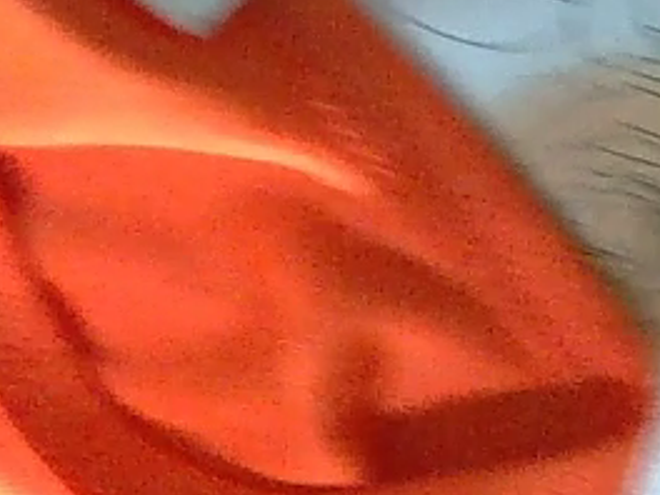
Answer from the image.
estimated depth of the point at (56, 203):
13.5 centimeters
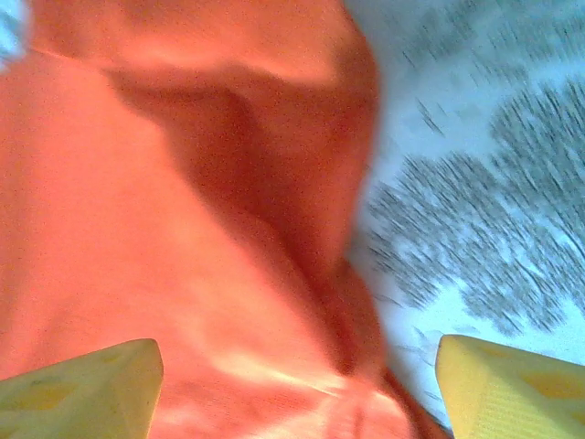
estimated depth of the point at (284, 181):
15.1 centimeters
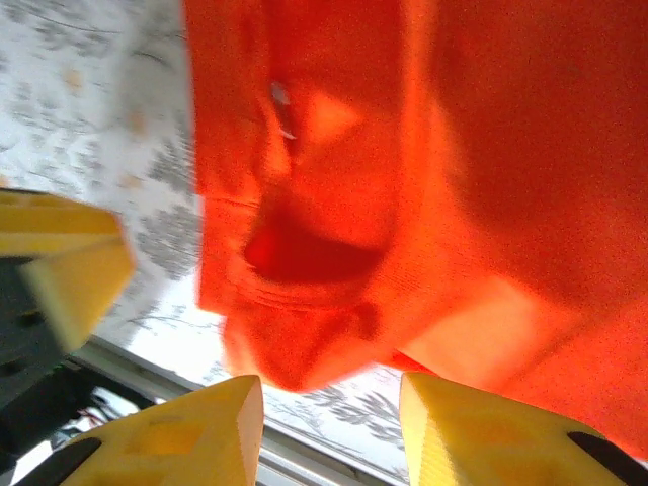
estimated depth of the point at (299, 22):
18.5 centimeters
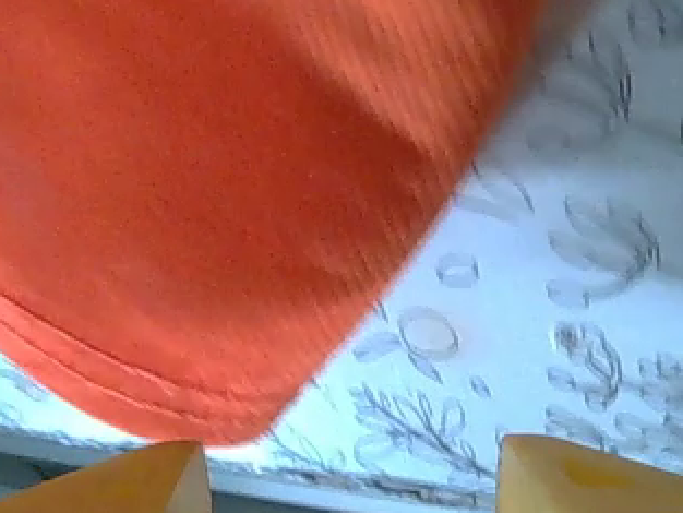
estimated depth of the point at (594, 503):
7.7 centimeters
